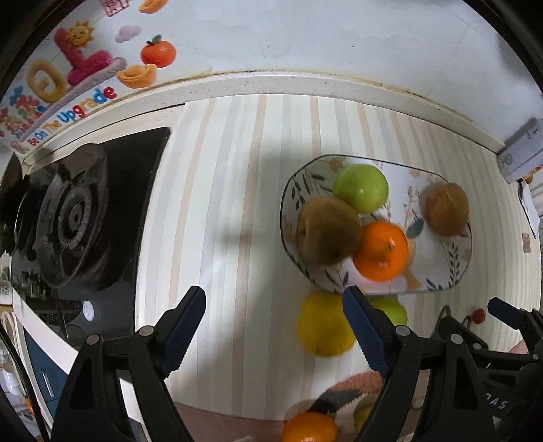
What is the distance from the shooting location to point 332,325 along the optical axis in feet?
0.519

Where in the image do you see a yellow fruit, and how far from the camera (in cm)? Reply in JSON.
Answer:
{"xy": [322, 324], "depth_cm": 16.1}

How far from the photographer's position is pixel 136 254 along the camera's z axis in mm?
235

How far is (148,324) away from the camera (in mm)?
216

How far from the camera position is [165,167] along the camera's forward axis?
0.266 metres

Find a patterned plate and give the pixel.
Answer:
(451, 272)

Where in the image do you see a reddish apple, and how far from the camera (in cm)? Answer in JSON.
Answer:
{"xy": [447, 208], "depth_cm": 17.6}

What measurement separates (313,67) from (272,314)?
0.348m

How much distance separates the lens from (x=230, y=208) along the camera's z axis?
24.7cm

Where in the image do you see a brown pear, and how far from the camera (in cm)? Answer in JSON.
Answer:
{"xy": [328, 230], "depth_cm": 16.4}

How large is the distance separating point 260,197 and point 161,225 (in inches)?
5.30

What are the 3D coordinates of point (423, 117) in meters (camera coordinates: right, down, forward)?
(0.283, -0.215, 0.271)

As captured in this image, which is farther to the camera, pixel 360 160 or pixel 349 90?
pixel 349 90

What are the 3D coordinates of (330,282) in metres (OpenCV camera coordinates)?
(0.059, 0.052, 0.203)

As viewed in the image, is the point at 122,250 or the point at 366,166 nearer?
the point at 366,166

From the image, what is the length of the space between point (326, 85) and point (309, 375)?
0.404 m

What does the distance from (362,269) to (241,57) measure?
327mm

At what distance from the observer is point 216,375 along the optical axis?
20.1 centimetres

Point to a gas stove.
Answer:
(73, 217)

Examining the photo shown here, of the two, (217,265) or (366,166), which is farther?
(217,265)

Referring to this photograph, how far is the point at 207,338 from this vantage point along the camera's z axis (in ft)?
0.695

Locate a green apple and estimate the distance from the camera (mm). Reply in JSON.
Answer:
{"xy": [360, 188], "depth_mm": 188}

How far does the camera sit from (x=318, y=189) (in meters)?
0.238
